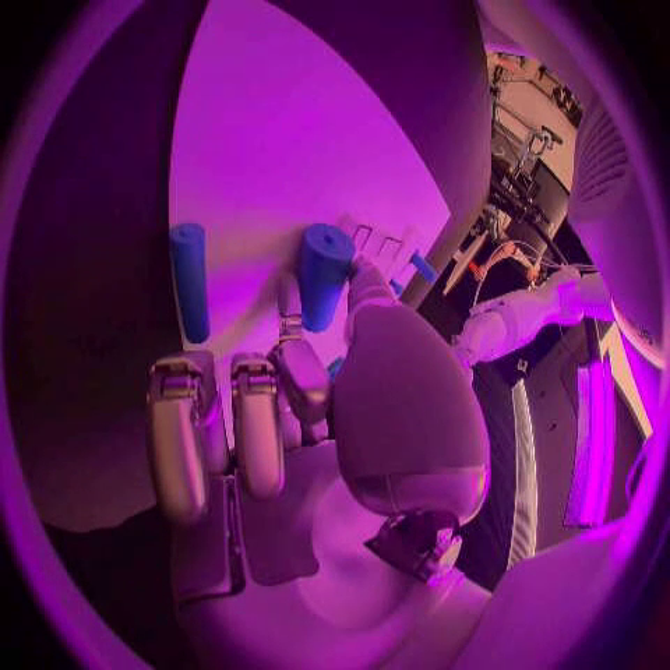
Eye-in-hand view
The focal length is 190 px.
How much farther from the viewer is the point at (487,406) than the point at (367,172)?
1.392 m
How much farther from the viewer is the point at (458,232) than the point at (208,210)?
0.353 m
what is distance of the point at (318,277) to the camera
0.108 m
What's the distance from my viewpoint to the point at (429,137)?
0.116 m
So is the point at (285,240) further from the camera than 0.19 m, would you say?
no
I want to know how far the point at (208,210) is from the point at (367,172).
0.100 m
